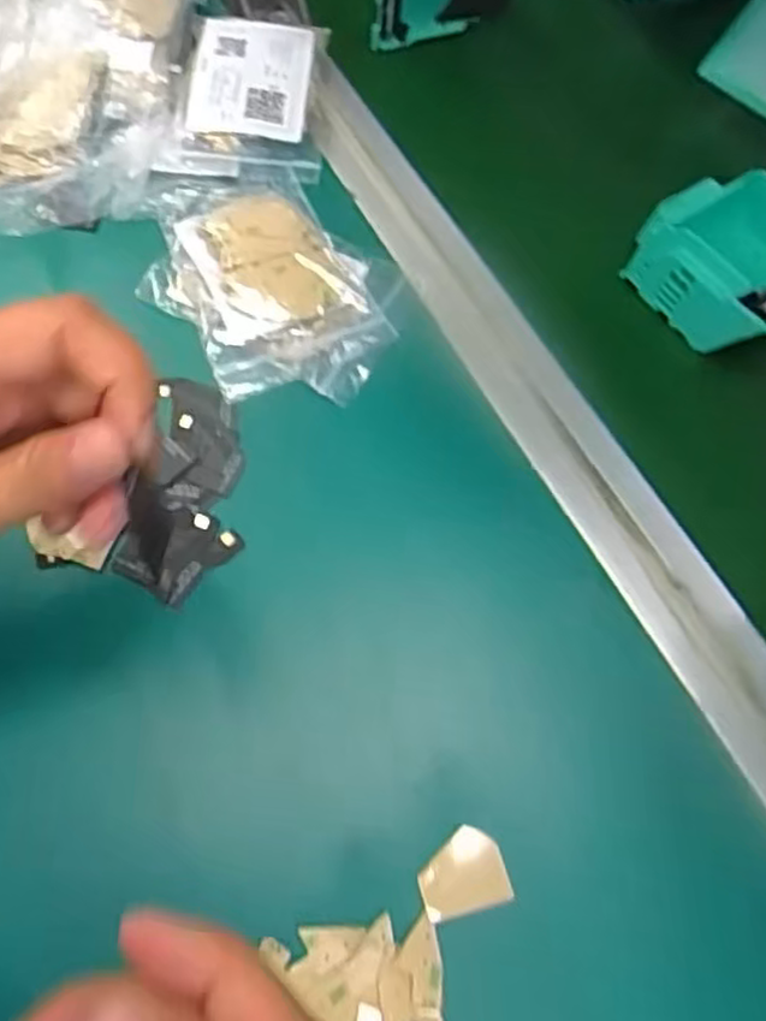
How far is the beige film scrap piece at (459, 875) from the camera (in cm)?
28.1
